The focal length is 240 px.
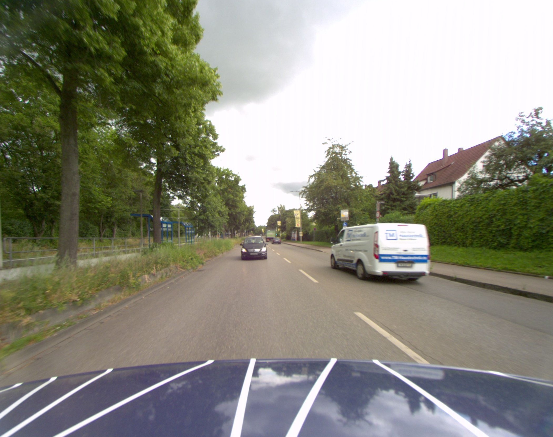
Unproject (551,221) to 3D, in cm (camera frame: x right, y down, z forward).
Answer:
(1061, 18, 1046)

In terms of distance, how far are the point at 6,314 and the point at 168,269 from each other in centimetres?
607

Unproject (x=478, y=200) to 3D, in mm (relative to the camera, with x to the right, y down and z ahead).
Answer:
(10397, -833, 13703)

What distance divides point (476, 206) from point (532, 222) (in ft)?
9.57

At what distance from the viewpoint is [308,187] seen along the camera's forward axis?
35.7m

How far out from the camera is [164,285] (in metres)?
7.47

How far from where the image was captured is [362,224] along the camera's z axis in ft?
98.4

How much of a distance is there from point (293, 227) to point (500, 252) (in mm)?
47009

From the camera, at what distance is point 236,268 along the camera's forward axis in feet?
40.8

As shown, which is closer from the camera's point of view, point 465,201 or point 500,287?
point 500,287

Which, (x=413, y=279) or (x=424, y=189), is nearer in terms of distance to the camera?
(x=413, y=279)

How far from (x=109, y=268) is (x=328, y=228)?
126 ft

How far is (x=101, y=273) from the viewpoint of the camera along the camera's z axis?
5275mm

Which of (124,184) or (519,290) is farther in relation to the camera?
(124,184)

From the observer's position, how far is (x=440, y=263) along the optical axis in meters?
6.79

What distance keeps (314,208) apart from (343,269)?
21.8 meters

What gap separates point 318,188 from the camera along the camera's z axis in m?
30.3

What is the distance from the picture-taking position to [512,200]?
1206cm

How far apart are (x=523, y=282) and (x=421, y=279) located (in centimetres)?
450

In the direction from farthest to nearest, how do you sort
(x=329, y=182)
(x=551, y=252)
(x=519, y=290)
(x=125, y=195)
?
(x=125, y=195) > (x=329, y=182) > (x=551, y=252) > (x=519, y=290)

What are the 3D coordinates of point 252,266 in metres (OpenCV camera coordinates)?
(-1.40, 2.65, 12.81)

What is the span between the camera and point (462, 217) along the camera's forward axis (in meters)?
14.5

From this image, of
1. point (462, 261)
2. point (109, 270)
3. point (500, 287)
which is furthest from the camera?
point (462, 261)
